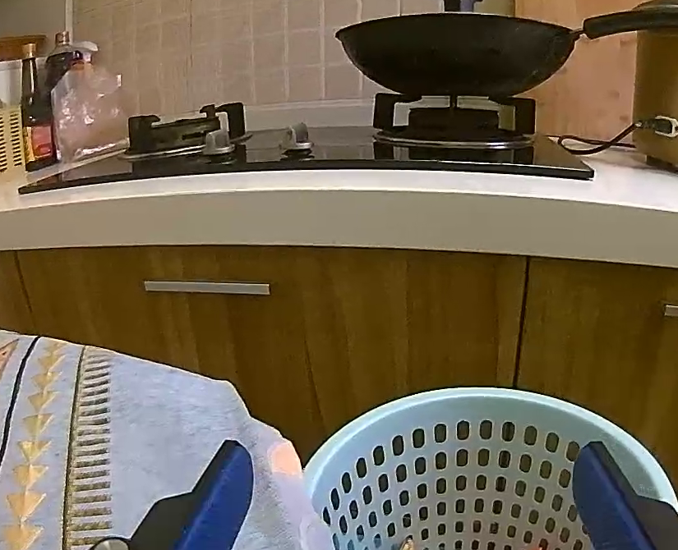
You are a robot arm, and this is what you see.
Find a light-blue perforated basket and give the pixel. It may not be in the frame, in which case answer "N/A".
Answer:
[468, 529]
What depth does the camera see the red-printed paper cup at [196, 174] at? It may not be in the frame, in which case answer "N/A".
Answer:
N/A
